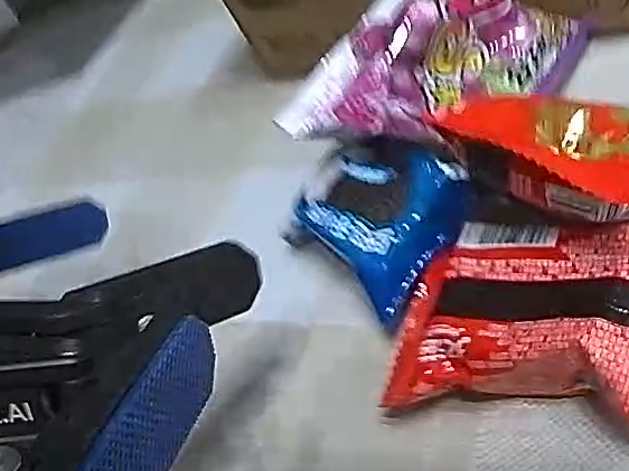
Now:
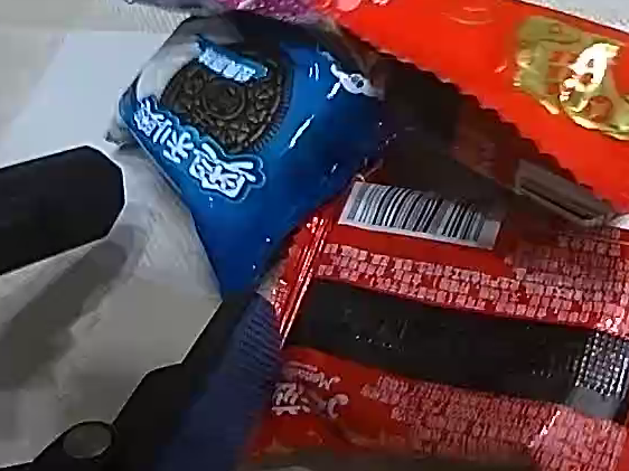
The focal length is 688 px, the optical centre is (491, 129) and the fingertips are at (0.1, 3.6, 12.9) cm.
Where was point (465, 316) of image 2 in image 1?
[539, 284]
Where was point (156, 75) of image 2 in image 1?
[318, 187]
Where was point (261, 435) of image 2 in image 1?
[412, 376]
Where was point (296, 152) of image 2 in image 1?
[419, 218]
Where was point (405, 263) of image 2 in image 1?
[501, 262]
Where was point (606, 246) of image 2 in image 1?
[623, 235]
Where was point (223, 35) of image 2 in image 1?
[360, 155]
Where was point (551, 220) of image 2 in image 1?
[581, 222]
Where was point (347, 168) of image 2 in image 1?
[456, 220]
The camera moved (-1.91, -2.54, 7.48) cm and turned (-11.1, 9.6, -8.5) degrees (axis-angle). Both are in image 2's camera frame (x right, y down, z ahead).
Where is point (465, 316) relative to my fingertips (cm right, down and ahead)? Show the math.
In image 1: (539, 284)
Lens distortion: small
Corrected for the turn = (539, 284) rotated by (11.1, -9.6, 8.5) degrees = (410, 145)
Disparity in y = 145 - 316 = -171 px
Pixels from centre = 145 - 129 = 16 px
Depth = (focal length × move down - pixels from centre × move ahead) / disparity = (688 × (-2.54) - 16 × 7.48) / (-171) = (-1747.52 - 119.68) / (-171) = -1867.2 / (-171) = 10.9 cm
Right of the camera = (x - centre x) × depth / focal length = (465 - 491) × 10.9 / 688 = -0.4 cm
Down from the camera = (y - centre y) × depth / focal length = (316 - 129) × 10.9 / 688 = 3.0 cm
Offset = (right, down, depth) - fingertips = (-0.4, 3.0, 10.9) - (0.1, 3.6, 12.9) = (-0.5, -0.6, -2.0) cm
Would the fingertips close on that exact spot? maybe
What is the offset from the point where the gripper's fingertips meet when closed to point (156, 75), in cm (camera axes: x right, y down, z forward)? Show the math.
In image 1: (318, 187)
Lens distortion: too large to triangulate
Depth ≈ 15.6 cm
Right of the camera ≈ -8.3 cm
Down from the camera ≈ -1.4 cm
Offset = (right, down, depth) - fingertips = (-8.3, -1.4, 15.6) - (0.1, 3.6, 12.9) = (-8.4, -5.0, 2.7) cm
Would the fingertips close on that exact spot? no
